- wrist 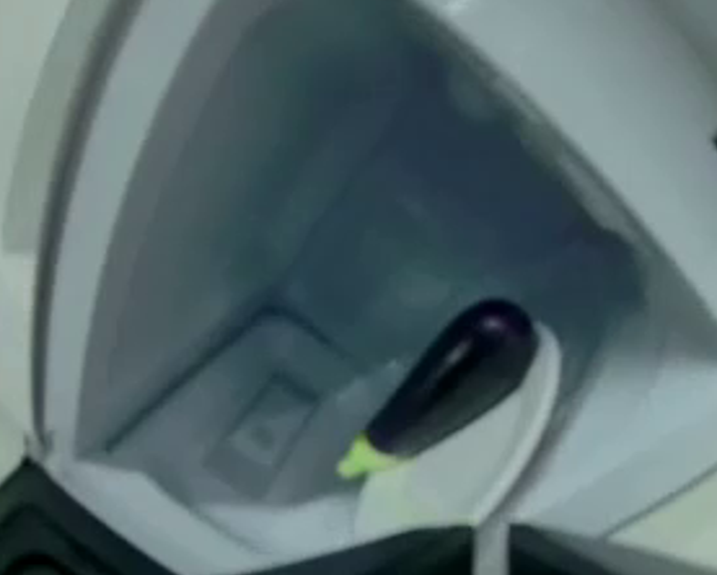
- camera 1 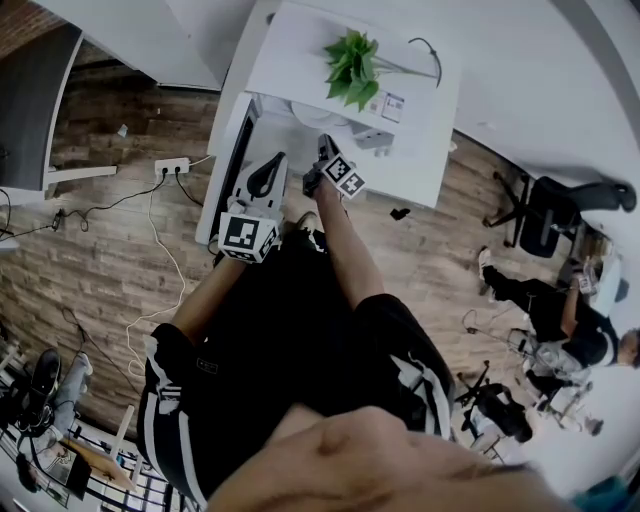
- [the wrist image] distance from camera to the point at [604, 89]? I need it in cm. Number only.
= 7.0
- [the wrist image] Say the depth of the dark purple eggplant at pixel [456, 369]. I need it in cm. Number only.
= 17.2
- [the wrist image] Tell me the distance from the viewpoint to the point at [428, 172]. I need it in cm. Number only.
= 33.9
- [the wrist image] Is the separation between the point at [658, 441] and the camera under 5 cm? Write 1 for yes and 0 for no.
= 0
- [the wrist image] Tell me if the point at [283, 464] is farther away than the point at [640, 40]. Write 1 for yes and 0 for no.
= 1
